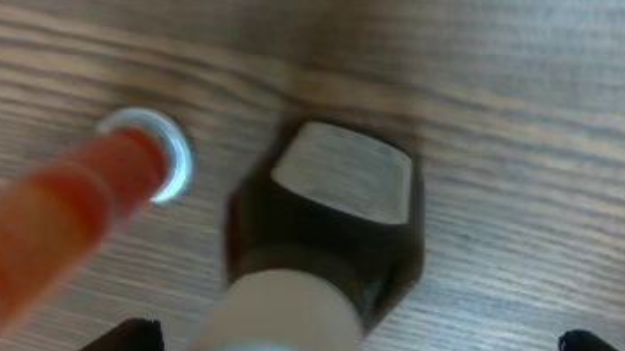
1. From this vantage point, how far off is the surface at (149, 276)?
228mm
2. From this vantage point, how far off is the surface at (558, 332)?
203mm
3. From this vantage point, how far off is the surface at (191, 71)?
194mm
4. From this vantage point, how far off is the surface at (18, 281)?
128mm
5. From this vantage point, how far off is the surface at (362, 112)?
188mm
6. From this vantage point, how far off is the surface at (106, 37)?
196mm
